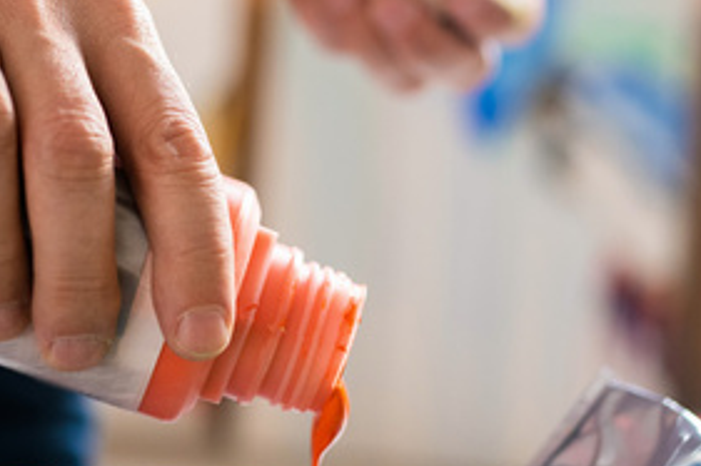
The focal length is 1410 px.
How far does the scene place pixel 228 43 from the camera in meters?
2.67

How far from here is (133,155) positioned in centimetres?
46

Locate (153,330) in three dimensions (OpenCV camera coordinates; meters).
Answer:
(-0.07, 0.03, 0.48)

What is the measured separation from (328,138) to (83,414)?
5.71 feet

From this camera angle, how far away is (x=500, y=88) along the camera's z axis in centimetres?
259

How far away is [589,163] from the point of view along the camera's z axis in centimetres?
259

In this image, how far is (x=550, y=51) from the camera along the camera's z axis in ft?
8.49

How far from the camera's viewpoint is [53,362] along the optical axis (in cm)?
46

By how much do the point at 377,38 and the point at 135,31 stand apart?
0.40m

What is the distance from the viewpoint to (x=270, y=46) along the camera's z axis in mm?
2665

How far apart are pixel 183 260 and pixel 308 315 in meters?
0.07

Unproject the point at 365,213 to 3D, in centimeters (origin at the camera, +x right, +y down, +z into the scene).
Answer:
(3, -4, 266)

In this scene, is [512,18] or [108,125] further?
[512,18]

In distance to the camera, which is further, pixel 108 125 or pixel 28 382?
pixel 28 382

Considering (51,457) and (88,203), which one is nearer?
(88,203)

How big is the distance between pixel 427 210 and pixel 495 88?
0.25 meters

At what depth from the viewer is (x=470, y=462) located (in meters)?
2.69

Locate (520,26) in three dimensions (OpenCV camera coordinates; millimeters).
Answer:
(98, -121, 841)

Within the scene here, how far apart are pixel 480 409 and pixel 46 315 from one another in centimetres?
226

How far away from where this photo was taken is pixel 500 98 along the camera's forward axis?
260 centimetres

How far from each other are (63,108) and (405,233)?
7.29ft
